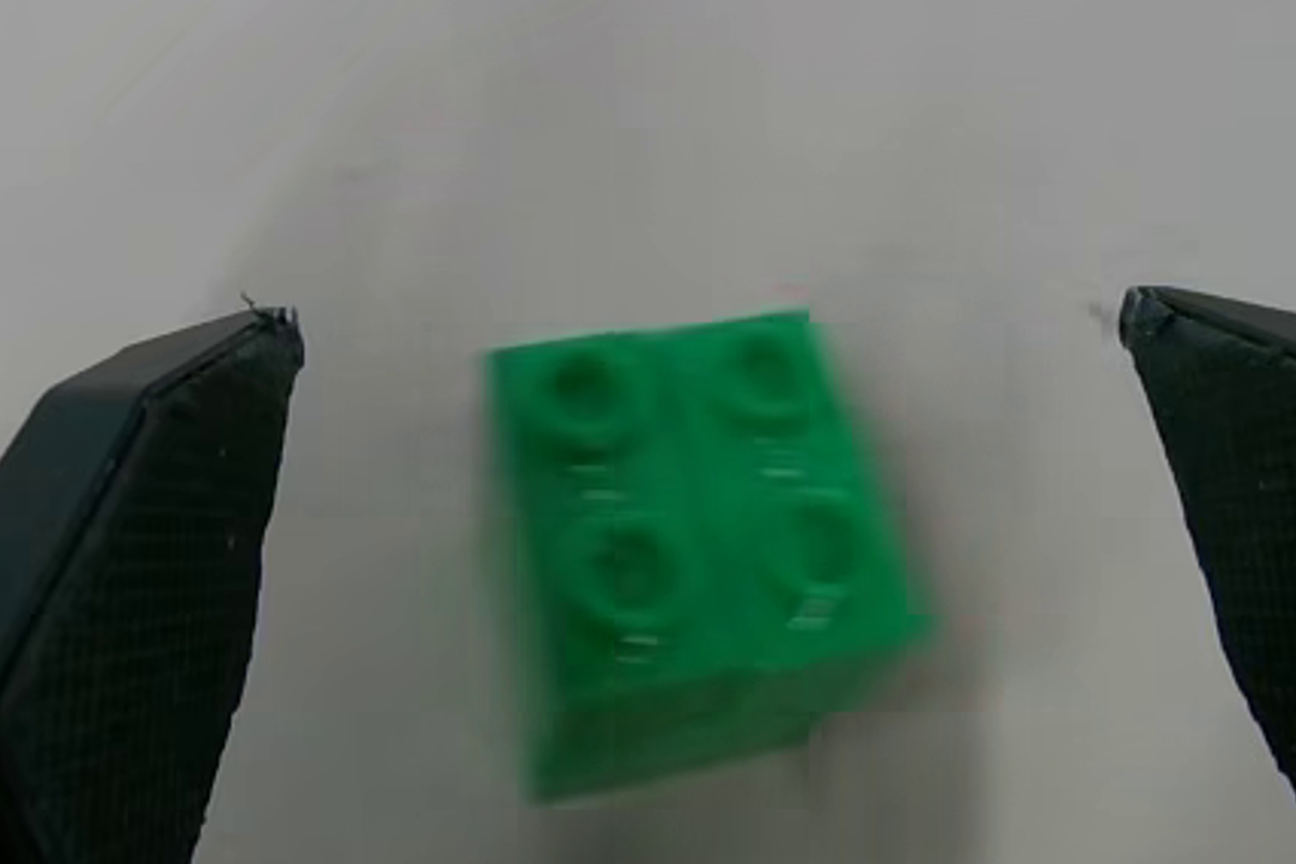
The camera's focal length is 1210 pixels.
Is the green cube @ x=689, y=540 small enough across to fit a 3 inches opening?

Yes

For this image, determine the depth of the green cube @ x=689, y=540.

Looks like 4.0 inches.

